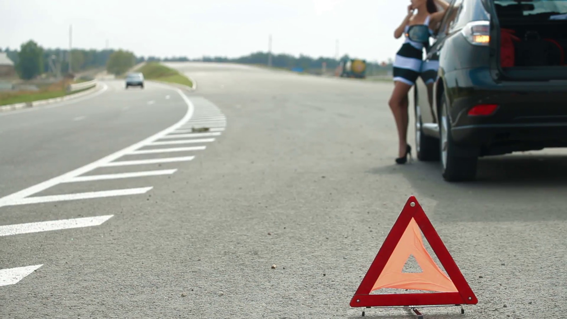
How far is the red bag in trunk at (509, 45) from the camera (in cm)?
700.8
